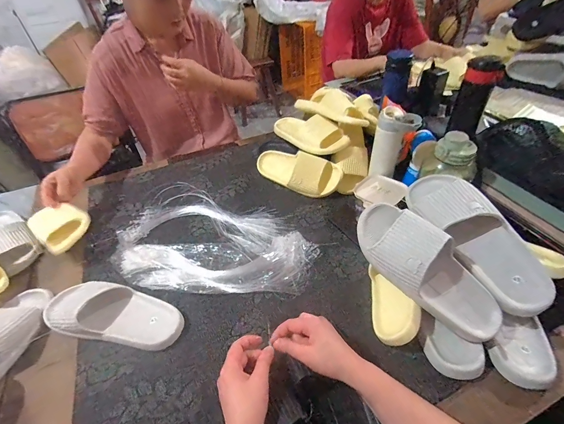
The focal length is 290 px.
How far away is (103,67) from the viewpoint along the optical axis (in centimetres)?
84.6

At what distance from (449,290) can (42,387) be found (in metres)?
0.720

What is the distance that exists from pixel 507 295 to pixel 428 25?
227.5 centimetres

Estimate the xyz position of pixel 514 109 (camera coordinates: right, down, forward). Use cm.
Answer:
(65.9, -29.0, 83.3)

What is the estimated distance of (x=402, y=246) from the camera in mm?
474

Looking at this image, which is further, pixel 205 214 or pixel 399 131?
pixel 205 214

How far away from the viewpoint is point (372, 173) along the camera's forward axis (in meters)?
0.781

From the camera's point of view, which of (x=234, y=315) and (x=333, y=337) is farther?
(x=234, y=315)

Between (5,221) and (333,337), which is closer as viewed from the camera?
(333,337)

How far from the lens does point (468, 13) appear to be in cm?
197.3

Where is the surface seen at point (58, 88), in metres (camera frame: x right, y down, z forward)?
(-1.475, -0.815, 1.938)

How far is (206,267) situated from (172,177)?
15.29 inches

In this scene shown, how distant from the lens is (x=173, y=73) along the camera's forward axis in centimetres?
83.5

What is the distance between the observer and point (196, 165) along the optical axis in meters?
0.955

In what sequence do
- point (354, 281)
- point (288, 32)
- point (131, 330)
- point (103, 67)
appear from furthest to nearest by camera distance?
point (288, 32), point (103, 67), point (354, 281), point (131, 330)

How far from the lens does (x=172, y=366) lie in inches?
20.12

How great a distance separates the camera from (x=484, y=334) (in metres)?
0.462

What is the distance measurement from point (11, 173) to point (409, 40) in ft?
8.114

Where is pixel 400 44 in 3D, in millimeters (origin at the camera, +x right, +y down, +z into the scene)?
(536, -755, 1327)

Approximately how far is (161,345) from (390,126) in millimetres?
654

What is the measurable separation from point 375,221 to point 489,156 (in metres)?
0.384

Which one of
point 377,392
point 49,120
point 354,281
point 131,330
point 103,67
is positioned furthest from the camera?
point 49,120

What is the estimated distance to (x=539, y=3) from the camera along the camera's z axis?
3.233 ft
